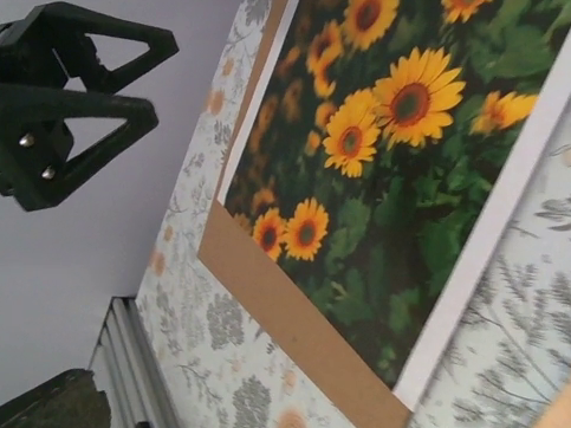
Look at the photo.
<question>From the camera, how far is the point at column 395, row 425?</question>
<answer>around 27.9 centimetres</answer>
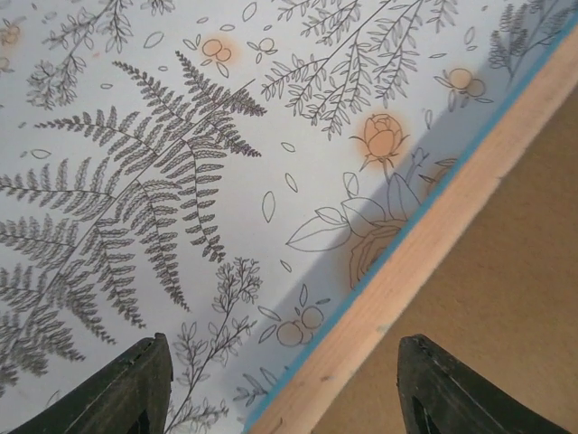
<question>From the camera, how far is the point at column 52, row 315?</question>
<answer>around 14.7 centimetres</answer>
